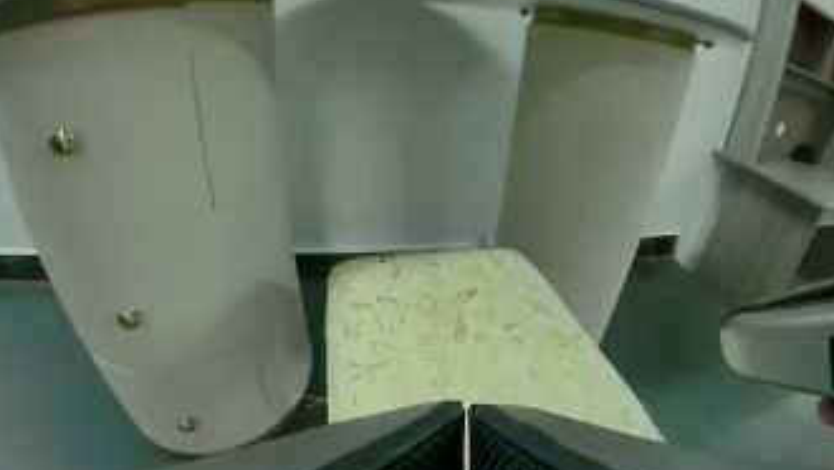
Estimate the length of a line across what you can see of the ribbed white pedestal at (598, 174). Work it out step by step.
Physical size ~ 24.2 cm
Endpoints: (512, 150), (653, 190)
Size in pixels = sqrt((653 - 512)**2 + (190 - 150)**2) = 147 px
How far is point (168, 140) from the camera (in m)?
0.327
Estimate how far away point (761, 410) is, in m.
0.742
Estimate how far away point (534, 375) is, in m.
0.306
